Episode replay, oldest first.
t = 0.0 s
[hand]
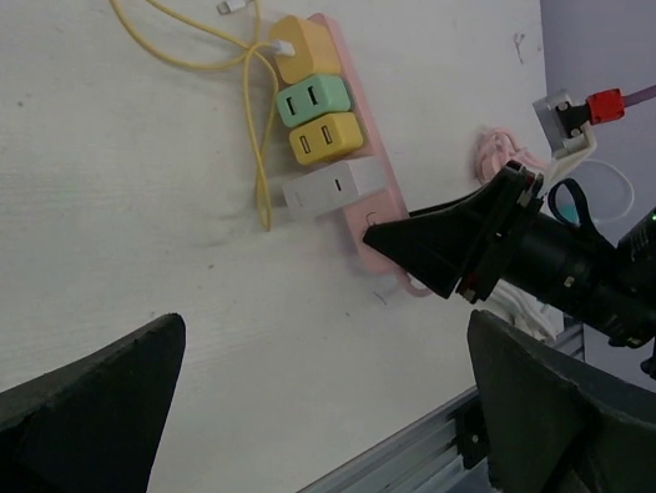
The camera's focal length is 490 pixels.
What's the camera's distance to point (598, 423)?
About 7.1 centimeters
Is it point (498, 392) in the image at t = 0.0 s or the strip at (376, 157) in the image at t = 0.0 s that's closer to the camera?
Point (498, 392) in the image at t = 0.0 s
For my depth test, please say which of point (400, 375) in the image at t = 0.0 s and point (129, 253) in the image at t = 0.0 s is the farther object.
Point (400, 375) in the image at t = 0.0 s
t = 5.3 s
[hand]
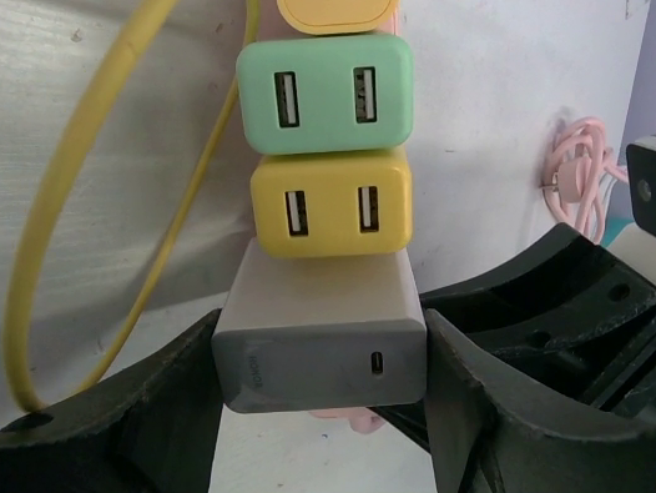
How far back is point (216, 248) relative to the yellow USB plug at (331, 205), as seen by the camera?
About 5.8 centimeters
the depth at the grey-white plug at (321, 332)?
About 11.9 centimeters
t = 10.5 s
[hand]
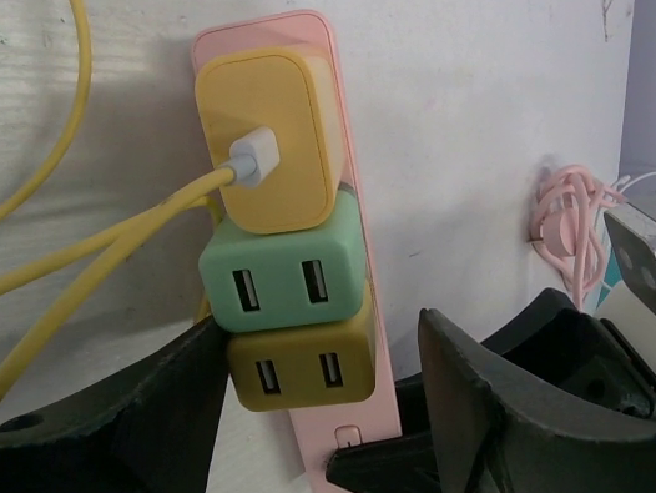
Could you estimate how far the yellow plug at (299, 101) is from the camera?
About 11.2 centimeters
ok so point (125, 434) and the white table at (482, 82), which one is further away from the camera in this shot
The white table at (482, 82)
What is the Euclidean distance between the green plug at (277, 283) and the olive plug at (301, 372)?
About 2.6 centimeters
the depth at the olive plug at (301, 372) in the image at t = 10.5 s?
About 13.3 centimeters
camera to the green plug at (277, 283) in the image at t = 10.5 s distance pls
About 12.5 centimeters
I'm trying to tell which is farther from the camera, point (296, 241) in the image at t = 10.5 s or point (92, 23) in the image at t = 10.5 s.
Point (92, 23) in the image at t = 10.5 s
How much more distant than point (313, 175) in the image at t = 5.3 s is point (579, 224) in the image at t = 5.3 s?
About 27.4 centimeters
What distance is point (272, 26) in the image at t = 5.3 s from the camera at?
About 16.0 centimeters
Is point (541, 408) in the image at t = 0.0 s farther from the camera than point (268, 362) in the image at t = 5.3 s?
No
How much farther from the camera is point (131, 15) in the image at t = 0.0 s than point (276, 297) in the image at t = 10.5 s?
18.0 centimeters
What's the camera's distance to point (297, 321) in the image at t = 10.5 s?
About 12.9 centimeters
